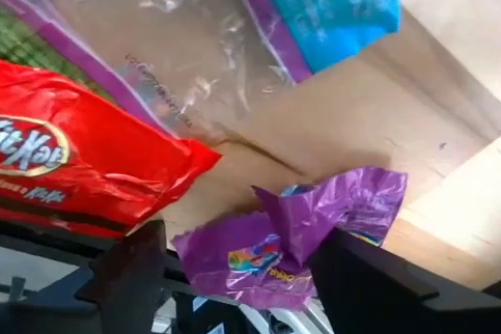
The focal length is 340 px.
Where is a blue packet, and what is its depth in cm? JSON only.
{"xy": [338, 14], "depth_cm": 6.2}
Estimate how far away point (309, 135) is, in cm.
8.4
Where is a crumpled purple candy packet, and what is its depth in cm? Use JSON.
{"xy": [291, 238], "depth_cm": 8.9}
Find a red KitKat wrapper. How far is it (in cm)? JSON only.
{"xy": [26, 144], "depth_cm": 6.4}
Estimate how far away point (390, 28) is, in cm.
6.4
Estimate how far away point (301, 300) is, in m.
0.120
